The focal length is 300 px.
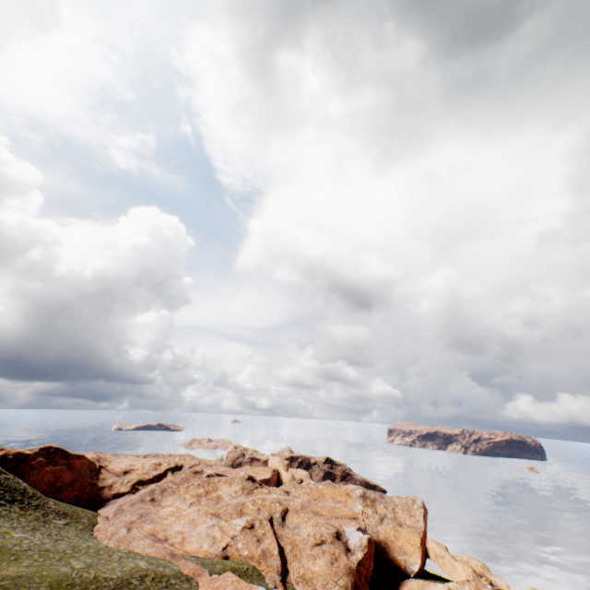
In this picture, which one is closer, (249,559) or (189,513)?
(249,559)

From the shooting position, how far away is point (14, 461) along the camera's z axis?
41.7 m

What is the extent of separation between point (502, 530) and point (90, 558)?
90247 mm

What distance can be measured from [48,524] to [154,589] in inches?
726

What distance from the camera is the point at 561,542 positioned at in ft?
221

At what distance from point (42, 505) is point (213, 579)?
24.4 metres

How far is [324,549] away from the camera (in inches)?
1340

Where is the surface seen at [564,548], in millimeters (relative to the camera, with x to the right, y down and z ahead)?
(58671, 55261, 64188)

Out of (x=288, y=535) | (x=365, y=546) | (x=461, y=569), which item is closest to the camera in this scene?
(x=365, y=546)

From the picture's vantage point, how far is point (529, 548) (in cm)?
6316

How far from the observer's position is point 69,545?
27281mm

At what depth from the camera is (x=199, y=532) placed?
117ft

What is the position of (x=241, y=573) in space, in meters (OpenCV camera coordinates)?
(-5.10, 26.85, 28.41)

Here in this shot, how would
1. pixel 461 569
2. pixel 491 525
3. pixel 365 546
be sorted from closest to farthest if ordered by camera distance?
1. pixel 365 546
2. pixel 461 569
3. pixel 491 525

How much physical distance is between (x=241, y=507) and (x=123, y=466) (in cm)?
4099

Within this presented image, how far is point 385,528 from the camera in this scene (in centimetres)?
5591

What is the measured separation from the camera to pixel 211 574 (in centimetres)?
2647

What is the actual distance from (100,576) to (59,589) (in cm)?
341

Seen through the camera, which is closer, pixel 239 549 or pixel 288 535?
pixel 239 549

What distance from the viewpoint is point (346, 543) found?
35344 millimetres

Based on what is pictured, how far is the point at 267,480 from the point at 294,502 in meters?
28.3

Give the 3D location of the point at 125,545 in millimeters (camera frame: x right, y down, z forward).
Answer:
(-17266, 25546, 30109)

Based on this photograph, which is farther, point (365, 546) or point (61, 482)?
point (61, 482)
